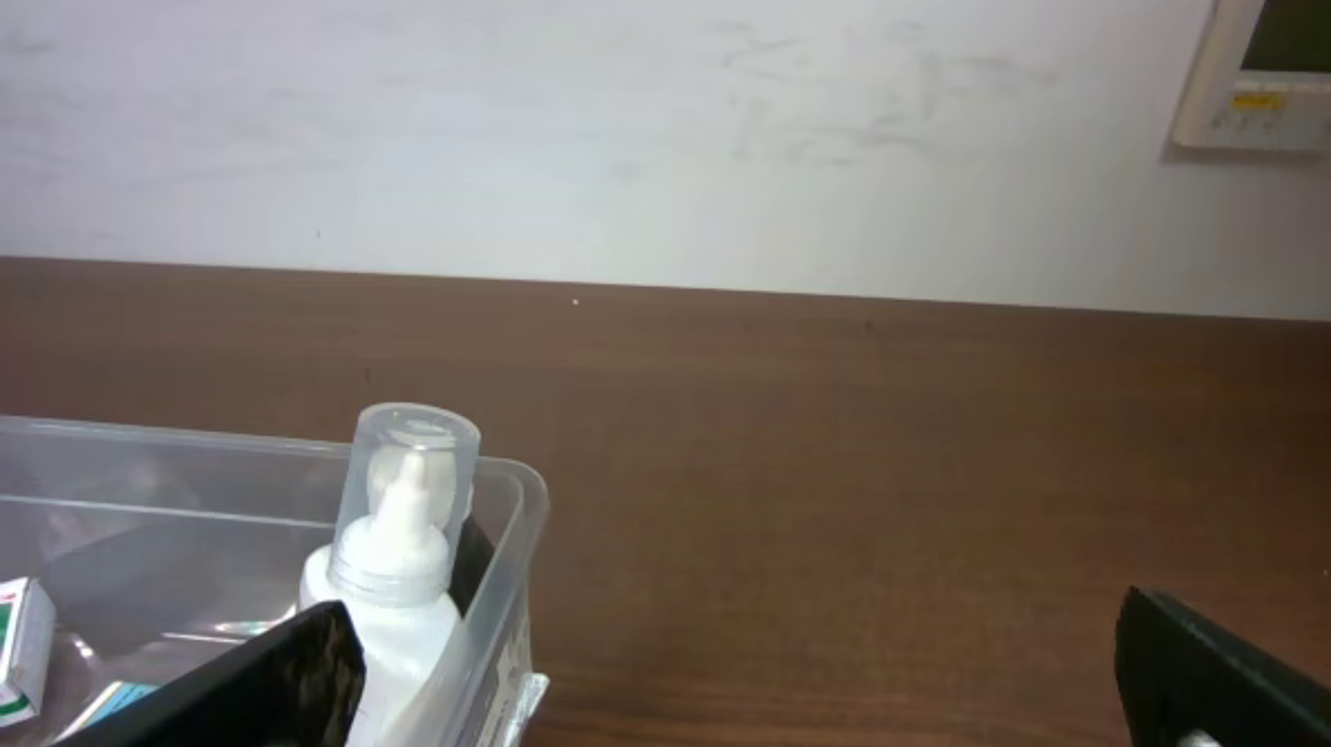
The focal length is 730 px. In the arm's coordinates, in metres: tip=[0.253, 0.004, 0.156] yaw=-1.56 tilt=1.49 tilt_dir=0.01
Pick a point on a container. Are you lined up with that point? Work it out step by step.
Container: at (166, 522)
Going straight down, the gripper lands: below the image
Gap right in the image: about -0.191 m
Gap up in the image: about 0.131 m
Image right, in the arm's axes = (cos(yaw), sin(yaw)) = (cos(-1.56), sin(-1.56)) = (0.011, -1.000)
Image up, in the arm's axes = (-sin(yaw), cos(yaw)) = (1.000, 0.011)
Move = gap right * image right + gap up * image up = -0.191 * (0.011, -1.000) + 0.131 * (1.000, 0.011) = (0.129, 0.192) m
Goal = tip + move = (0.253, 0.004) + (0.129, 0.192) = (0.382, 0.196) m
Length of the move = sqrt(0.129^2 + 0.192^2) = 0.231 m
Lined up (within 0.02 m)? 0.231 >= 0.02, so no
